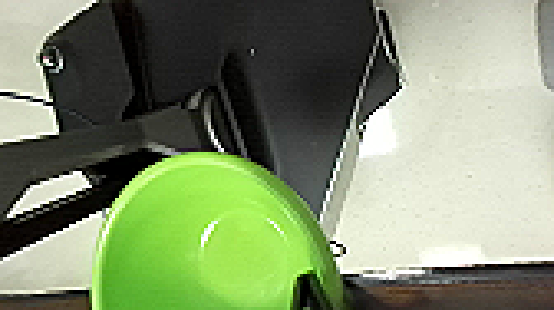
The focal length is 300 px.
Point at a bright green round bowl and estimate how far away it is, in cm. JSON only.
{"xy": [215, 239], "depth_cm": 17.9}
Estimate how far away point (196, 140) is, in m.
0.371
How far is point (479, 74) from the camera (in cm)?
62.2
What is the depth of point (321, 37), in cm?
41.1
